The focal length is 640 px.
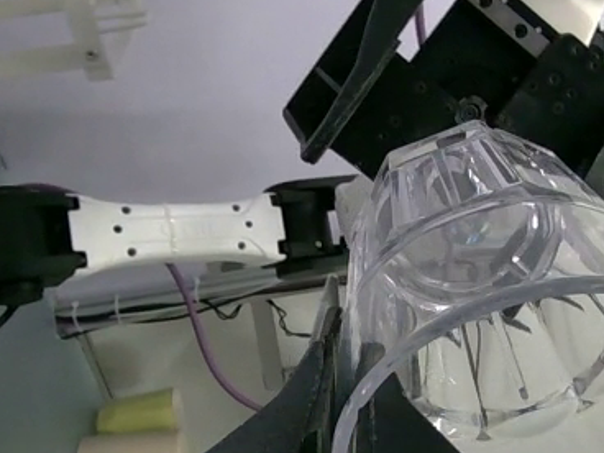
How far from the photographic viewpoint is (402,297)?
0.120 m

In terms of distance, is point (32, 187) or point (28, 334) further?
point (28, 334)

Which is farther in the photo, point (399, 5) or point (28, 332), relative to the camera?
point (28, 332)

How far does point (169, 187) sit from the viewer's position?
0.853m

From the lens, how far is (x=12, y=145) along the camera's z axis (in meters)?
0.812

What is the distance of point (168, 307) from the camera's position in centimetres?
89.3

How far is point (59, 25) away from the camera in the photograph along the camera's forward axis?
0.747 metres

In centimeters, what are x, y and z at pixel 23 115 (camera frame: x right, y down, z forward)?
(-31.9, -12.6, 79.5)

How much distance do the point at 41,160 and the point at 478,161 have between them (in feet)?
2.485

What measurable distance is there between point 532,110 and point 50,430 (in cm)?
71.8

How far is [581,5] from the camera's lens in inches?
11.12

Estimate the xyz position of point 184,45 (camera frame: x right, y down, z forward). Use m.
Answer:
(-0.130, -0.204, 0.765)

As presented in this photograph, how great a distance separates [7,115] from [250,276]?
0.351 m

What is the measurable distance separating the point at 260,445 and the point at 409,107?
0.721 ft

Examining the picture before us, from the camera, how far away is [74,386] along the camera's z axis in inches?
35.25

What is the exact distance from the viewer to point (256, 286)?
2.953 feet

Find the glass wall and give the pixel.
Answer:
(545, 307)

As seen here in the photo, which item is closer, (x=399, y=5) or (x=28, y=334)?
(x=399, y=5)
